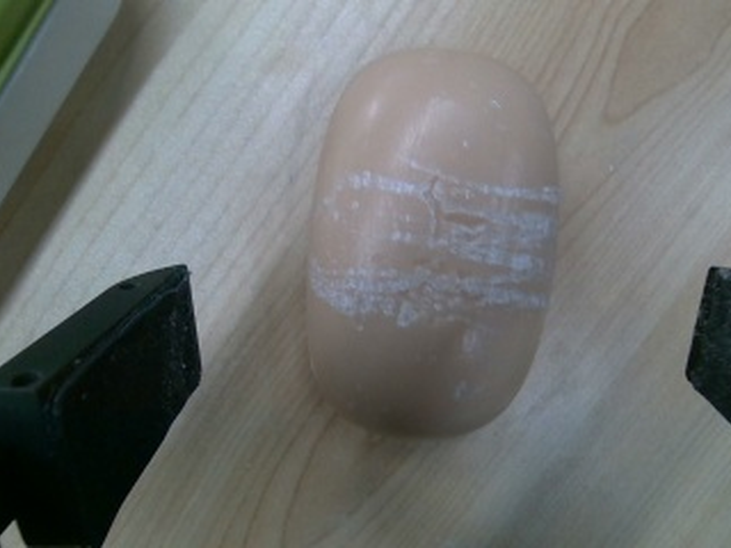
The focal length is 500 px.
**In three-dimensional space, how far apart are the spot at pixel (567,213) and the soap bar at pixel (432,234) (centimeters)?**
approx 5.0 cm

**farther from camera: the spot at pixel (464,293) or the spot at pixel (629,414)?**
It's the spot at pixel (629,414).

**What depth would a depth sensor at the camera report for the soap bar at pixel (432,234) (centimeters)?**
10.5 cm.

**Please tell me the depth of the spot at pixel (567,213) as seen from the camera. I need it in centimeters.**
Its depth is about 13.3 cm.

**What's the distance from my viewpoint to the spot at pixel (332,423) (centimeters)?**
The camera is 13.7 cm from the spot at pixel (332,423).

